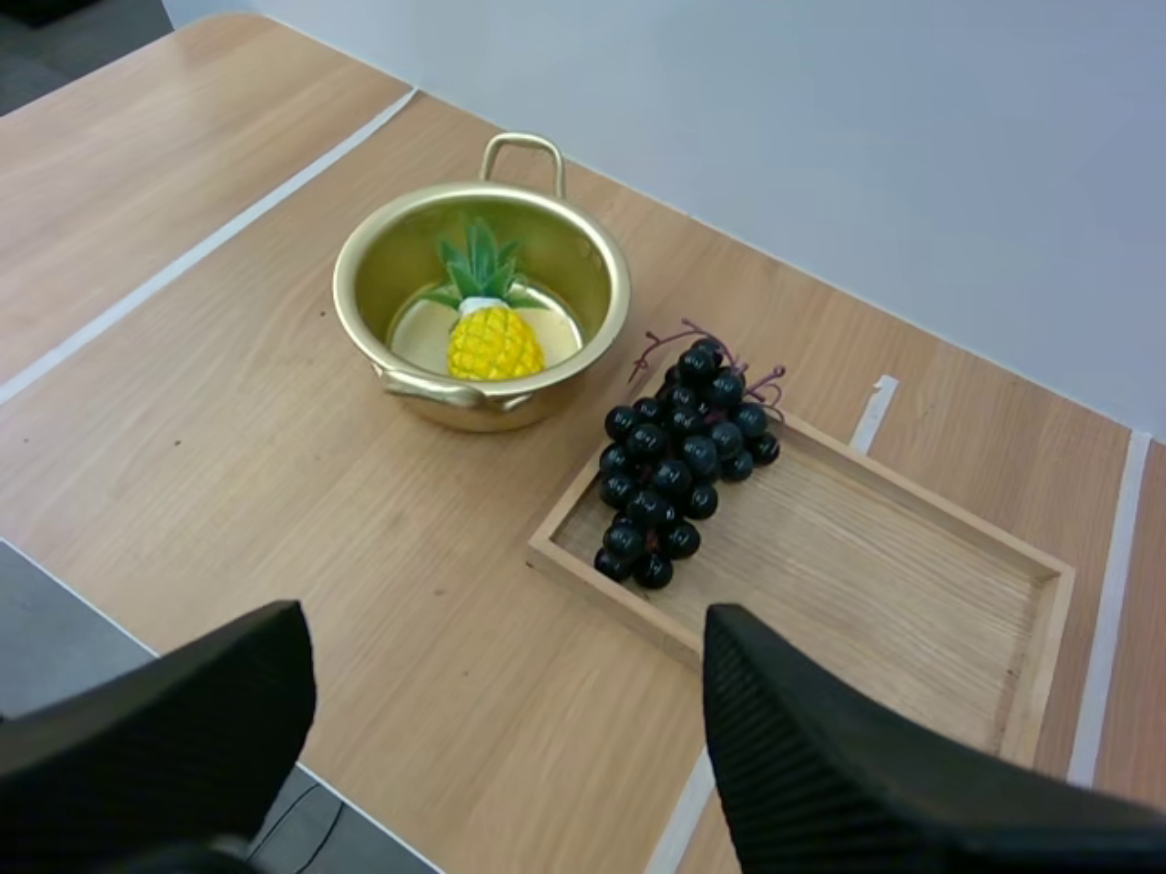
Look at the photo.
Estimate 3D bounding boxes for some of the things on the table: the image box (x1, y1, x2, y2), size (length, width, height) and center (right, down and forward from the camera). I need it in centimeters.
- gold metal pot: [333, 133, 630, 432]; [17.1, 16.1, 9.0]; [-5.8, -7.6, 42.1] cm

